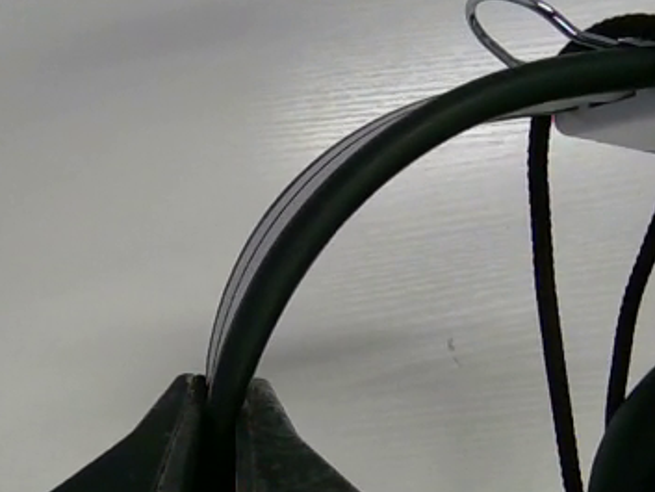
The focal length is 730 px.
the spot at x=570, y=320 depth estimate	13.9 inches
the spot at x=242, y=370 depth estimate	4.6 inches
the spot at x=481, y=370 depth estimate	13.7 inches
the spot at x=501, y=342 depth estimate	13.7 inches
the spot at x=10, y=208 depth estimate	13.1 inches
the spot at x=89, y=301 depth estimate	13.1 inches
